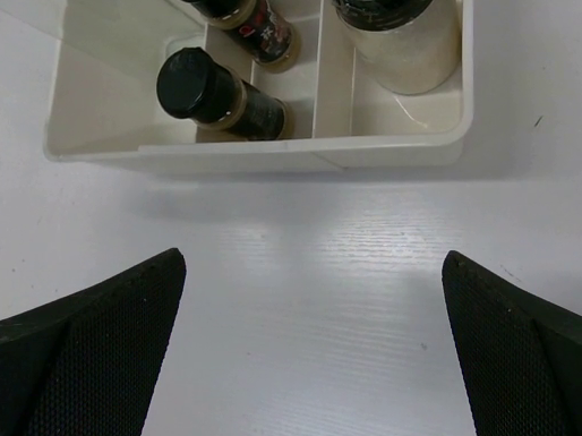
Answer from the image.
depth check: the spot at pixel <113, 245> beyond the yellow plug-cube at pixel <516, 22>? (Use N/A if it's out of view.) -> N/A
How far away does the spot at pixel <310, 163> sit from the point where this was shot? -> approximately 11.2 inches
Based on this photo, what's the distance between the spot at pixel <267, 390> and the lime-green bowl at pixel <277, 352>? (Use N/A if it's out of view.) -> N/A
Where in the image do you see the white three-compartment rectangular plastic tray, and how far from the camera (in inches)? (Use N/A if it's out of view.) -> <297, 148>, 9.4 inches
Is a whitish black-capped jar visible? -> yes
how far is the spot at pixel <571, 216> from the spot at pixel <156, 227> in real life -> approximately 12.5 inches
